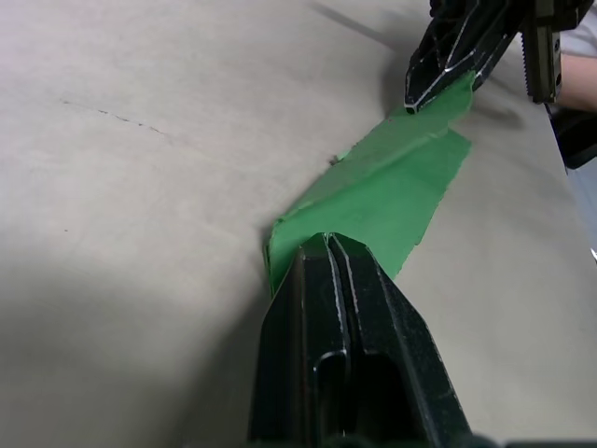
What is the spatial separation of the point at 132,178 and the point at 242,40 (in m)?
0.086

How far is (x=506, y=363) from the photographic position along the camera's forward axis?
0.098m

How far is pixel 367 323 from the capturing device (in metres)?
0.062

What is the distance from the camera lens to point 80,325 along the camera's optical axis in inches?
2.94

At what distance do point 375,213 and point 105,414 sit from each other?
8.2 centimetres

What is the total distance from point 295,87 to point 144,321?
104mm

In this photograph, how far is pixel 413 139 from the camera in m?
0.132

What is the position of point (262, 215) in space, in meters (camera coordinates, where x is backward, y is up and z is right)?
(-0.105, 0.002, -0.010)

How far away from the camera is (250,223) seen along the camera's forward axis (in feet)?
0.333

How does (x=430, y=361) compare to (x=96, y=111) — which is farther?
(x=96, y=111)

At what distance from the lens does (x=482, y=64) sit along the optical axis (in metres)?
0.153

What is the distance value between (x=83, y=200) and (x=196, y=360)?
4.8 cm

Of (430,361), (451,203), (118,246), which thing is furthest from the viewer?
(451,203)

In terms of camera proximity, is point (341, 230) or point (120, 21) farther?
point (120, 21)

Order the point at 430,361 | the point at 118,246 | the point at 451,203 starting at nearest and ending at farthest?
the point at 430,361 → the point at 118,246 → the point at 451,203

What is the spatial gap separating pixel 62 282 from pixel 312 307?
0.180 feet

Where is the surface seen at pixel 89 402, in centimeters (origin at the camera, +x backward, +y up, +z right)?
(-6.8, -3.4, -3.9)

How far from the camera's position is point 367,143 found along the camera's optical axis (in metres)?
0.135

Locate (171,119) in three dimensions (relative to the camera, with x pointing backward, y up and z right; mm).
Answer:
(-114, 32, -39)

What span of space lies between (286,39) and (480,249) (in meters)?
0.119

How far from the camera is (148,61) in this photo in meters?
0.126

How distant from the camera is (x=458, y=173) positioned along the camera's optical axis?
0.143 meters

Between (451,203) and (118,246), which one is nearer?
(118,246)
